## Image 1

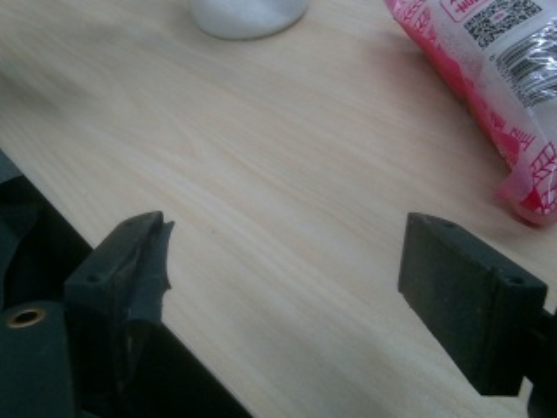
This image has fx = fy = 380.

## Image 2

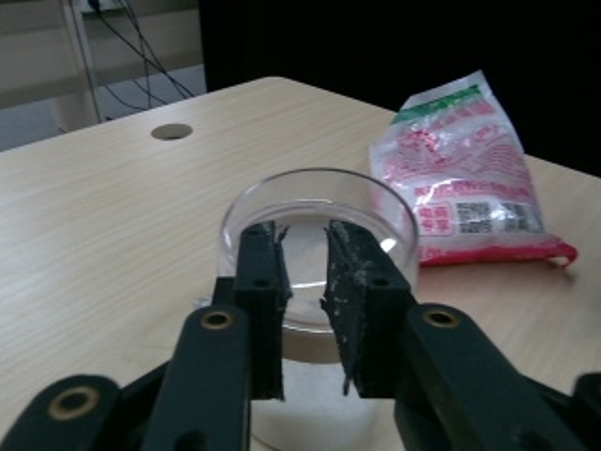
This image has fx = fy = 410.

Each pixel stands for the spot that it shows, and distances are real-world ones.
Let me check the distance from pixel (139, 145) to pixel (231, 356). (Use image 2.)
around 0.435 metres
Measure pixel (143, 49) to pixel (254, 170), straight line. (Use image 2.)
around 1.340 metres
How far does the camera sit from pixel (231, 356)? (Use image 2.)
around 0.062 metres
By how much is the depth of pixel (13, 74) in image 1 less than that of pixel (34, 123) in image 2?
1.317 metres
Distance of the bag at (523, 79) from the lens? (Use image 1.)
around 0.139 metres
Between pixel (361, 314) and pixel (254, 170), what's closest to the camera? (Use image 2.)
pixel (361, 314)
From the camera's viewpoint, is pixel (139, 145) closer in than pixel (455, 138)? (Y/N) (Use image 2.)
N
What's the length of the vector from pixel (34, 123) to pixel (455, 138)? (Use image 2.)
around 1.730 metres
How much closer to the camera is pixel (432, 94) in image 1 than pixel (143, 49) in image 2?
1.282 metres
